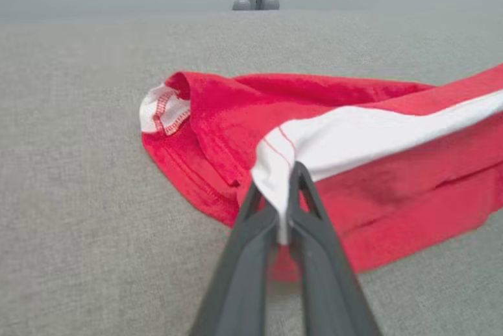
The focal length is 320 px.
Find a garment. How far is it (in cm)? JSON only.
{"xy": [219, 130], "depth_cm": 24.8}
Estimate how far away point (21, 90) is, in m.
0.26
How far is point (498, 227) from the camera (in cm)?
27.0
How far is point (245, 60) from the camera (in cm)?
34.0
